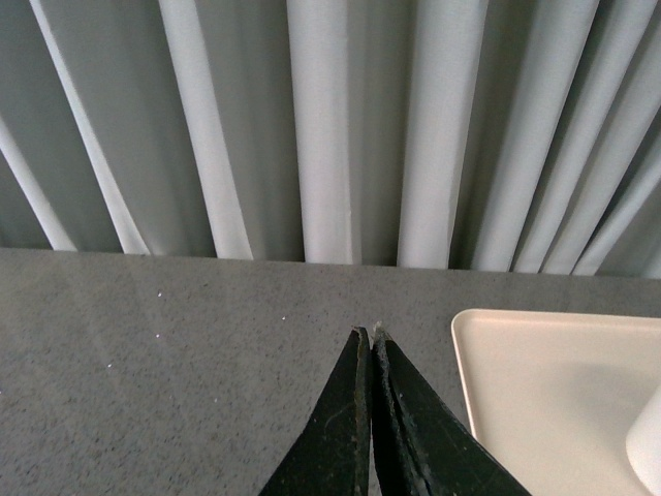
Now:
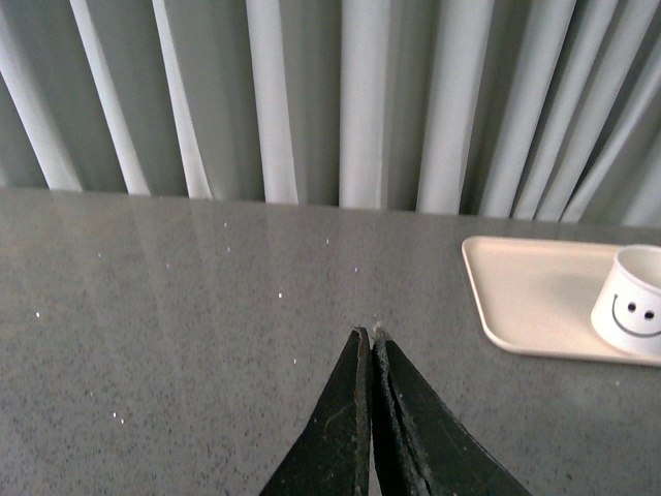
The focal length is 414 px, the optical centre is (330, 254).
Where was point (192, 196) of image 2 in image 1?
[127, 252]
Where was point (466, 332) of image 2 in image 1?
hidden
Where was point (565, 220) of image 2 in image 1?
[578, 273]
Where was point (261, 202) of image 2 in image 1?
[210, 257]
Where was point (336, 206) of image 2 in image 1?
[299, 260]
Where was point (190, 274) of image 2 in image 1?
[101, 380]
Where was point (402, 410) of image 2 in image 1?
on the gripper
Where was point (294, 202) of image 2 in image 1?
[248, 256]
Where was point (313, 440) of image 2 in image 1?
on the gripper
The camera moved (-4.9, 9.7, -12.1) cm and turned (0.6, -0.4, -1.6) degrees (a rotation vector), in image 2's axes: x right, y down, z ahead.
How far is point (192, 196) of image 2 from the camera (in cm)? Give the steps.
Match in image 1: (127, 252)
Lens distortion: small
With the camera's turn undone = (127, 252) rotated by (-0.6, 0.4, 1.6) degrees = (131, 251)
Disparity in x = 131 - 192 = -61 px
Pixels from centre = 131 - 330 = -199 px
Depth = (focal length × move right - pixels from centre × move ahead) / disparity = (414 × (-4.9) - (-199) × (-12.1)) / (-61) = (-2028.6 - 2407.9) / (-61) = -4436.5 / (-61) = 72.7 cm
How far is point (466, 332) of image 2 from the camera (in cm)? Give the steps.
Match in image 1: hidden, so can't triangulate
Estimated depth ≈ 44.0 cm
